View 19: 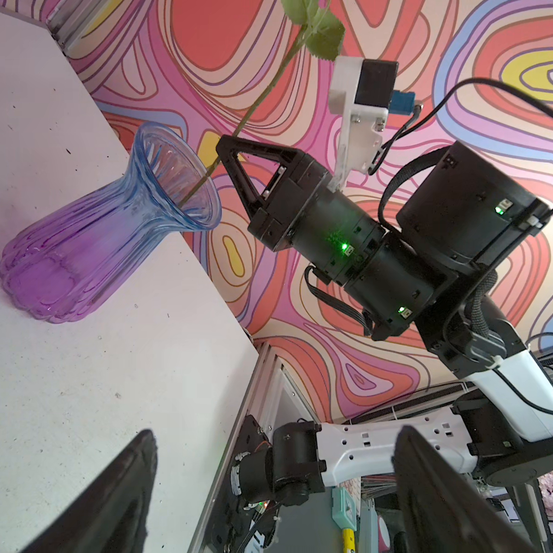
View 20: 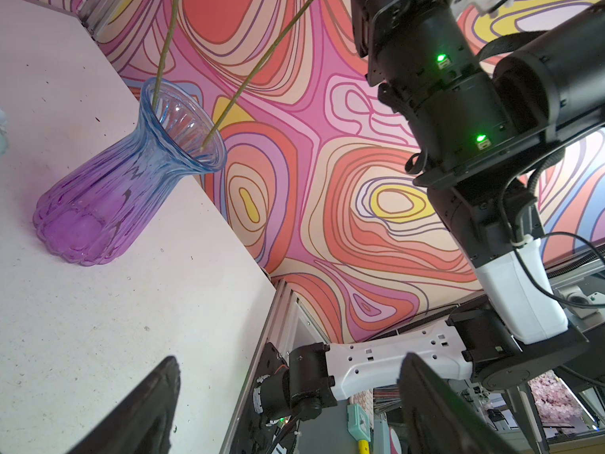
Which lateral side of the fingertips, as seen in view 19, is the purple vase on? left
